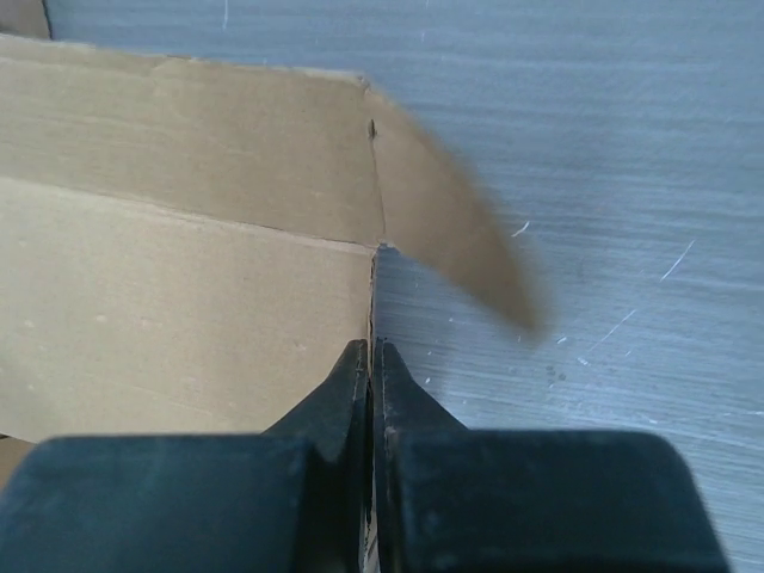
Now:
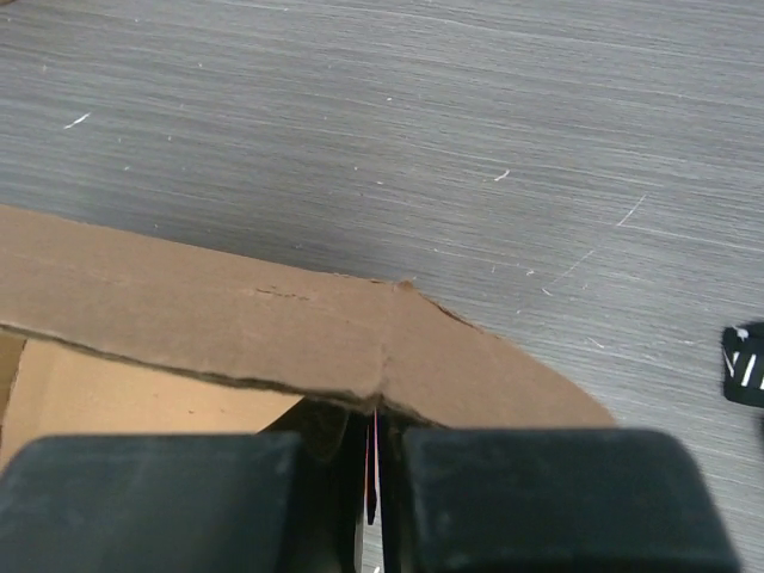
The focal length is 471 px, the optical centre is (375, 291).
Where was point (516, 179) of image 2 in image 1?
[538, 232]
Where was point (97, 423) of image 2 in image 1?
hidden
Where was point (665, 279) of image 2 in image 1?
[726, 339]
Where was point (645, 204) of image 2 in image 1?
[694, 251]
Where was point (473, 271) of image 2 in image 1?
[496, 342]
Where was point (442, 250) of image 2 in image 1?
[458, 319]
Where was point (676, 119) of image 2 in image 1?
[725, 148]
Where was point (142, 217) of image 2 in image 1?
hidden
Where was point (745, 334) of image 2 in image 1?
out of view
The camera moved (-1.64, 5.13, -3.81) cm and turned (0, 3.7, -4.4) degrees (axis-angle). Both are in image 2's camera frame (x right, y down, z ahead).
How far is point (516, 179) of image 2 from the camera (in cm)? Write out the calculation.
In image 1: (538, 232)
Lens distortion: small
Corrected for the turn = (538, 232) rotated by (0, -3.7, 4.4) degrees = (509, 244)
Shift in y = 244 - 179 = 65 px
Pixels from centre = 244 - 291 = -47 px
Depth = (focal length * move down - pixels from centre * move ahead) / shift = (471 * 5.13 - (-47) * (-3.81)) / 65 = (2416.23 - 179.07) / 65 = 2237.16 / 65 = 34.4 cm
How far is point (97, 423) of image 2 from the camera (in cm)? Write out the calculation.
In image 1: hidden, so can't triangulate
Depth ~ 33.3 cm
